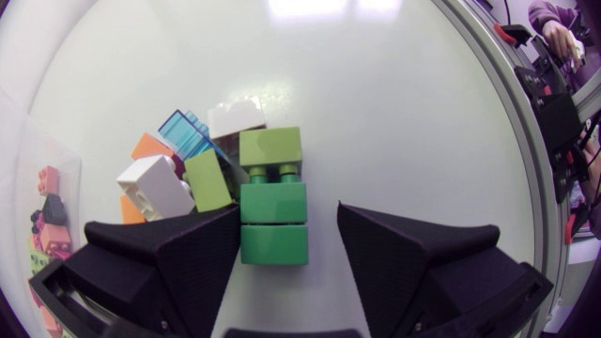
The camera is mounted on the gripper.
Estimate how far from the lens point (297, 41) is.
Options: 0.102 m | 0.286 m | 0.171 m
0.171 m
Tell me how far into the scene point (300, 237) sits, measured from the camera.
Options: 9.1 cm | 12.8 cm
9.1 cm
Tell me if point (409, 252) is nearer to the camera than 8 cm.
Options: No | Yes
Yes
